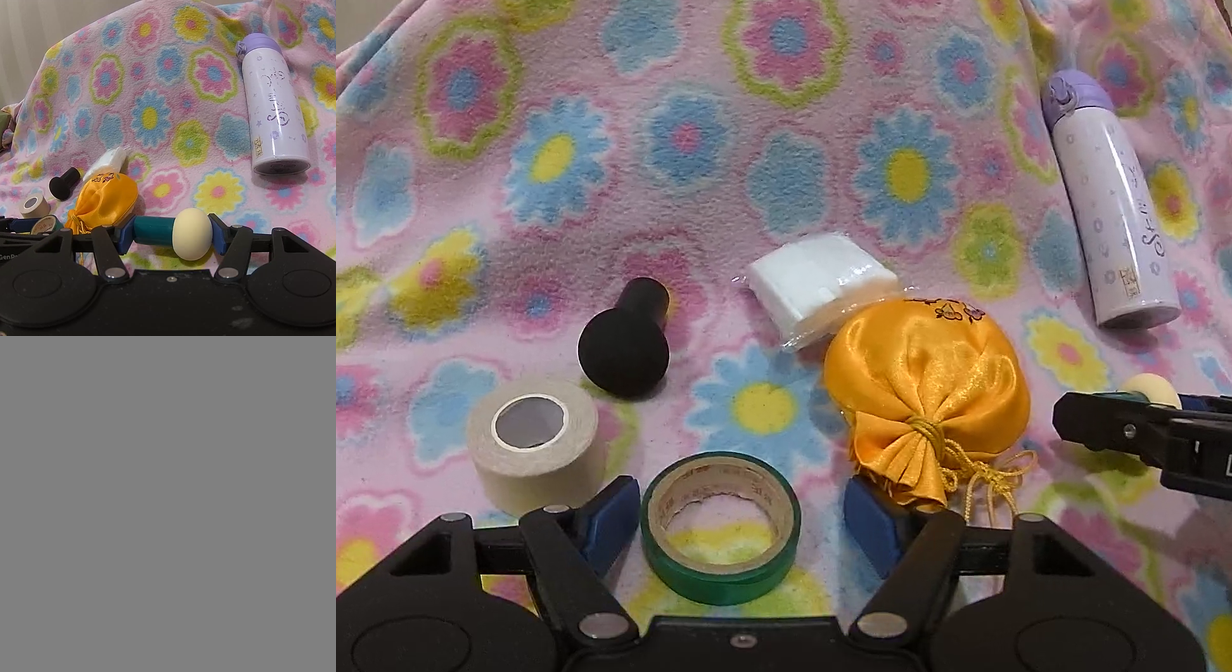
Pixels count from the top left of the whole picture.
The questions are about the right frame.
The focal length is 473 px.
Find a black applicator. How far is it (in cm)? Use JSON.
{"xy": [626, 342], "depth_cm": 18.0}
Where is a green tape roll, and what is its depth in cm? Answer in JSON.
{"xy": [721, 527], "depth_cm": 14.7}
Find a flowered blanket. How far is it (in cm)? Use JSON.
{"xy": [677, 171], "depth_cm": 21.3}
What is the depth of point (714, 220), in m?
0.22
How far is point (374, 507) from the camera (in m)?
0.13
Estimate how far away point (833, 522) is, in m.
0.15
